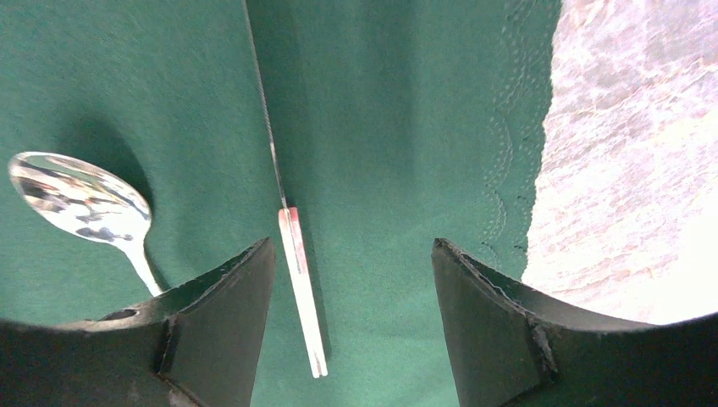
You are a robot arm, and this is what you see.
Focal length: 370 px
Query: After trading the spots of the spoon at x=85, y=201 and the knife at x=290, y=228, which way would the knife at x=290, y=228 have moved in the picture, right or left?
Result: Left
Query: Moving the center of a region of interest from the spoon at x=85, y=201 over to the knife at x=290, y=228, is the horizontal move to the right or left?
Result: Right
